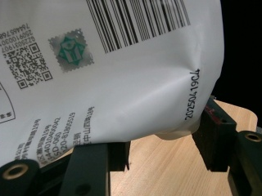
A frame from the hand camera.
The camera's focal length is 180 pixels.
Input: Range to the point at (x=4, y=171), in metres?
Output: approximately 0.055 m
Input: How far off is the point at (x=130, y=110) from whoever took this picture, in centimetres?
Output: approximately 6.2 cm
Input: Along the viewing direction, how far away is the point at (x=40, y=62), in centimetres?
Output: approximately 7.5 cm
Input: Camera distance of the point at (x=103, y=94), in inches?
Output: approximately 2.7 in
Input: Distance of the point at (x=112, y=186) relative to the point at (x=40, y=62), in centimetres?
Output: approximately 17.7 cm
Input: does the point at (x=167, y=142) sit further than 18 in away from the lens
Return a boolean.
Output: false
